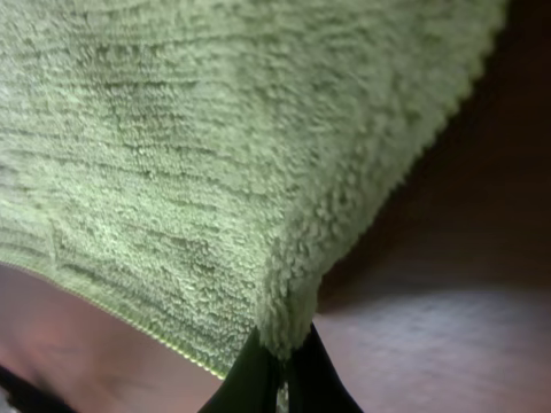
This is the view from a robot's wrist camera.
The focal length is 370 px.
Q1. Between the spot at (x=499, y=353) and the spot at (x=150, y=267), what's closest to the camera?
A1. spot at (x=499, y=353)

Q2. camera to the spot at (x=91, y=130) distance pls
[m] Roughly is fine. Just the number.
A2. 0.11

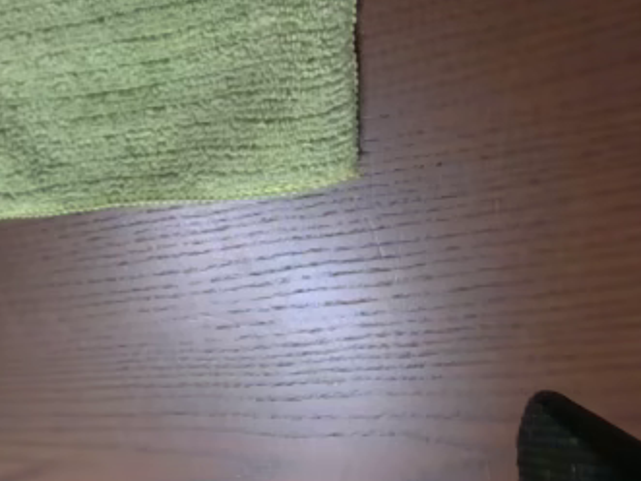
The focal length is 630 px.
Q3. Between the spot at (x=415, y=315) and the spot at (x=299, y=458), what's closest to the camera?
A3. spot at (x=415, y=315)

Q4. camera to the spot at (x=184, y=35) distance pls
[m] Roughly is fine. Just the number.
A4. 0.18

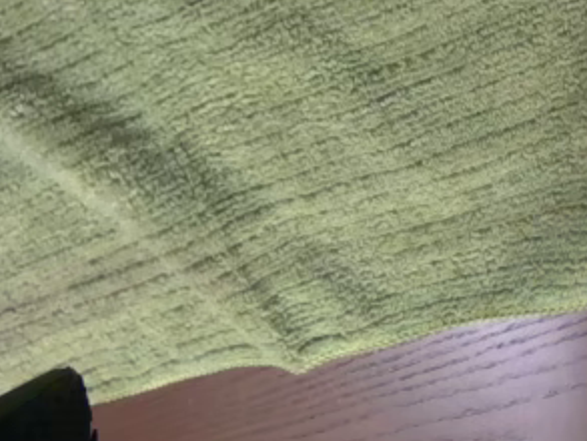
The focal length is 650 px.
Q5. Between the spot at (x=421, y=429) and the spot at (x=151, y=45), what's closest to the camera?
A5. spot at (x=151, y=45)

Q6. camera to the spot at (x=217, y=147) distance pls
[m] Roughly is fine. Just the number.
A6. 0.21

